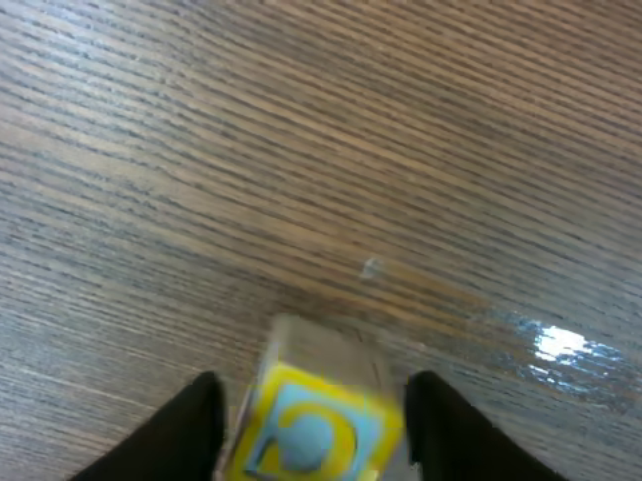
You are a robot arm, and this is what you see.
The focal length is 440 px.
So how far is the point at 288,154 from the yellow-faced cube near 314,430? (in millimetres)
As the crow flies, the point at 288,154 to the yellow-faced cube near 314,430 is 64 millimetres.
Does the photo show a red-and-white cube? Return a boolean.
False
